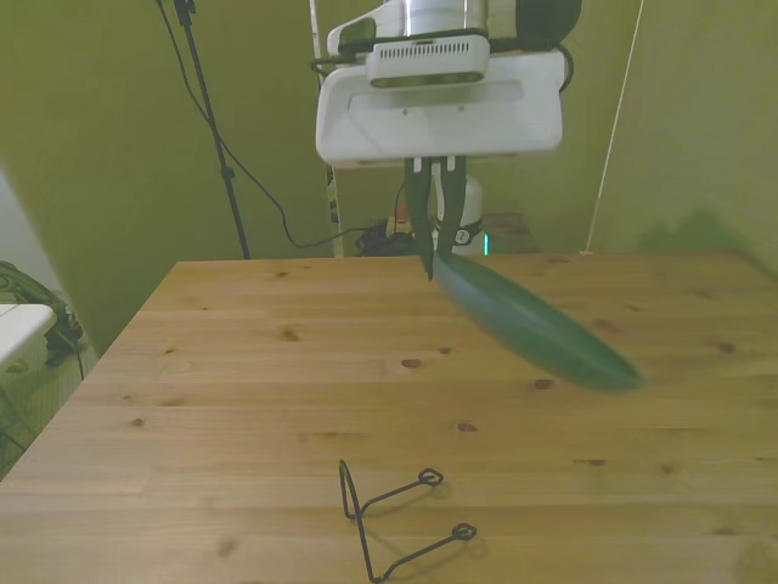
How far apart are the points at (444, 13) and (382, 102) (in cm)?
8.0
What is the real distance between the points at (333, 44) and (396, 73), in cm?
5.7
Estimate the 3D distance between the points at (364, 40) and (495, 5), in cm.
14.4
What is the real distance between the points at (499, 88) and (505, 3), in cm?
11.8
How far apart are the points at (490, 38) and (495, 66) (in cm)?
3.2
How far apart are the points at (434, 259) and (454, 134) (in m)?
0.103
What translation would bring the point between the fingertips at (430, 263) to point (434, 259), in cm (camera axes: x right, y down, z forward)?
0.2, -0.2, -1.2
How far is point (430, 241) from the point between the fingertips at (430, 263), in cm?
2.2
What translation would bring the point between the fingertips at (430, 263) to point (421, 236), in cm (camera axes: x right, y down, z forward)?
-0.9, -2.2, -1.1
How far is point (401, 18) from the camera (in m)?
0.367
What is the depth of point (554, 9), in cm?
42.7
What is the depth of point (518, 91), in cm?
37.2
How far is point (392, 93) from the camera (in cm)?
39.6
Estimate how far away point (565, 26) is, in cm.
44.9
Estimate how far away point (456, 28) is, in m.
0.360
